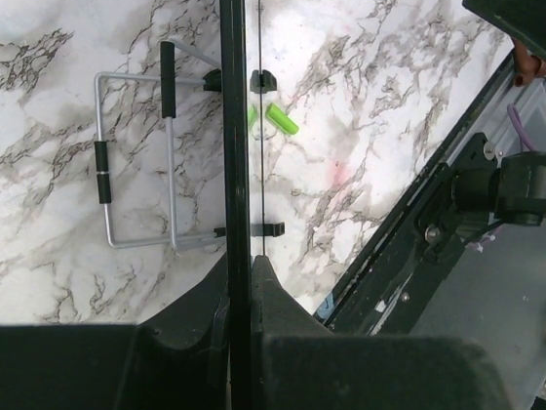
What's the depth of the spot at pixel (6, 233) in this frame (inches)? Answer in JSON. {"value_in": 11.6}
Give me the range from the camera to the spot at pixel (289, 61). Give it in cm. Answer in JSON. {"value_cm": 42.7}
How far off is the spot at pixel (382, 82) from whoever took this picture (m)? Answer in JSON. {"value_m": 0.500}
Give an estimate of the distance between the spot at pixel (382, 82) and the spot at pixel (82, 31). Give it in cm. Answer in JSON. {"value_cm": 35.3}
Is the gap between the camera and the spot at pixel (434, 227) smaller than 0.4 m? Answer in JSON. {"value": false}
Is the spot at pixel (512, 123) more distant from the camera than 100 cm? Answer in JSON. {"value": false}
